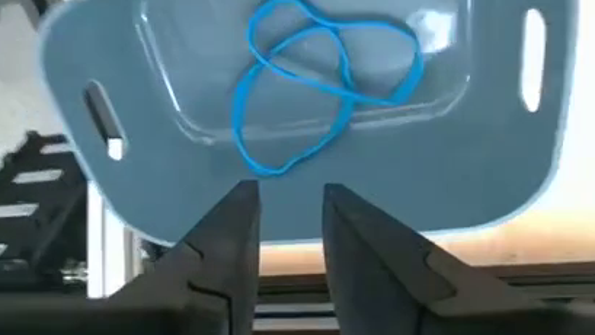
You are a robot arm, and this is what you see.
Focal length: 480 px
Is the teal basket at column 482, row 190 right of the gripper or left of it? Right, judging by the image.
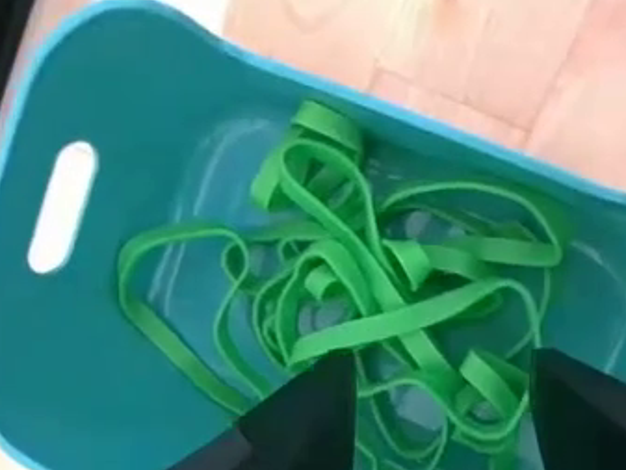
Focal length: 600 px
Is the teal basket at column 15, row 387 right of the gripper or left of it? Left, judging by the image.
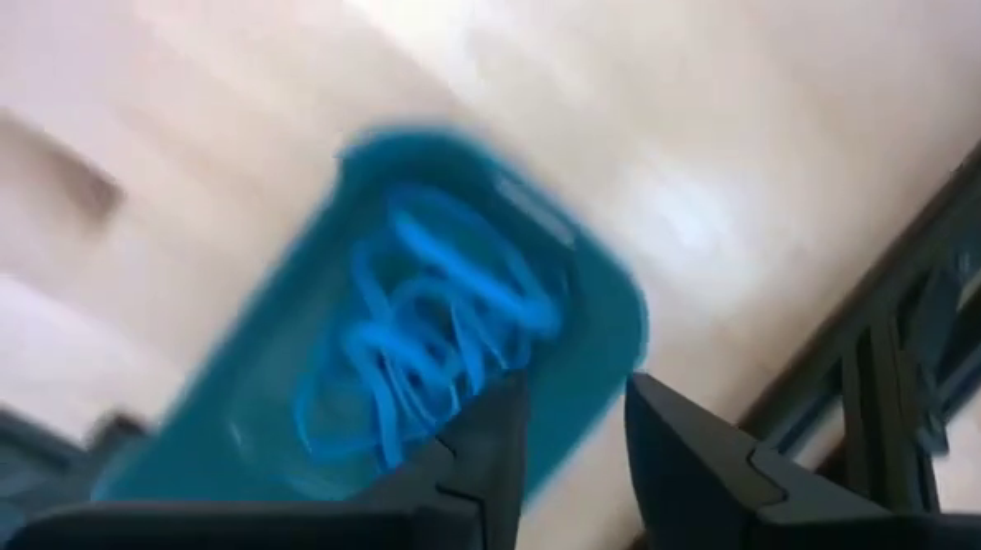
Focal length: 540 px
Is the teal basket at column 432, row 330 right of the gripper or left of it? Left, judging by the image.
